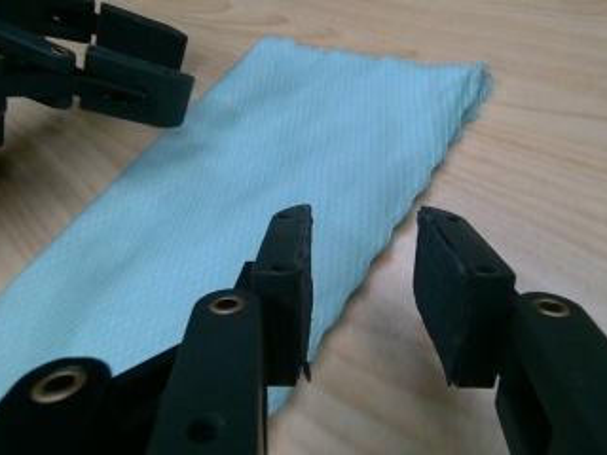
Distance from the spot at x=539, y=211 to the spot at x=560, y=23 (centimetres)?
~10.3 cm

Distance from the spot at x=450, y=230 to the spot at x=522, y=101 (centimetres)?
~10.7 cm

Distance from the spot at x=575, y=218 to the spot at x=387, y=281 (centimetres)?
~6.3 cm

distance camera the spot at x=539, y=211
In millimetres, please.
~131 mm

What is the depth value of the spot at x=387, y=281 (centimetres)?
~13.3 cm

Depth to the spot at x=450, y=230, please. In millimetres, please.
~82 mm

